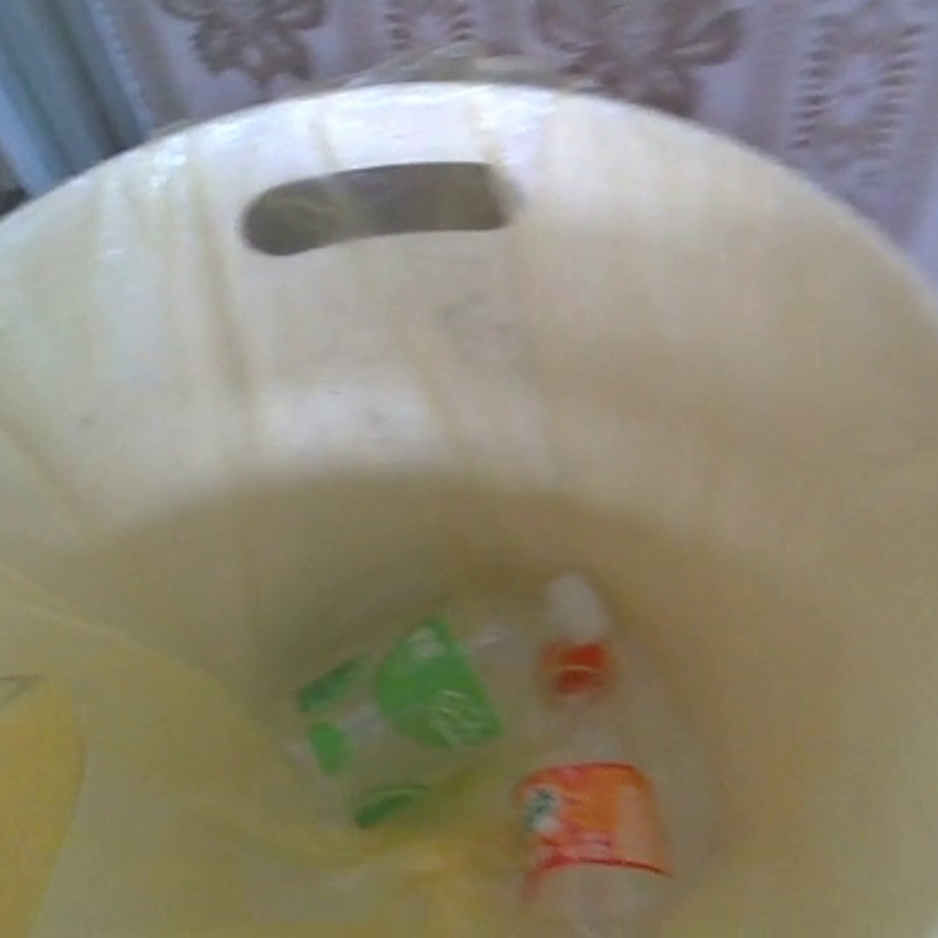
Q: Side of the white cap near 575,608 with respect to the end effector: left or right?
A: right
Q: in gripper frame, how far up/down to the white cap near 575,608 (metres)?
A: down 0.211
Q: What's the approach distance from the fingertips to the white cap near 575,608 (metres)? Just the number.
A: 0.270
